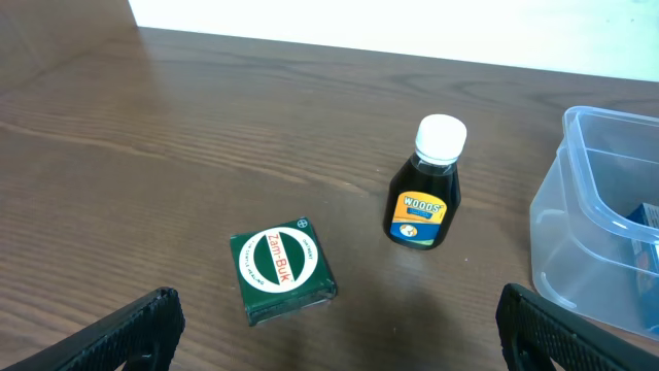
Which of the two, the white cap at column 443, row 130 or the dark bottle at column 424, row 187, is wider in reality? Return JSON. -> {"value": "dark bottle"}
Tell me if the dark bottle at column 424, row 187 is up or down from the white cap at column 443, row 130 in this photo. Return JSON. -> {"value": "down"}
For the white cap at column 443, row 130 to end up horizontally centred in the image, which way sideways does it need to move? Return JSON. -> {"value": "left"}
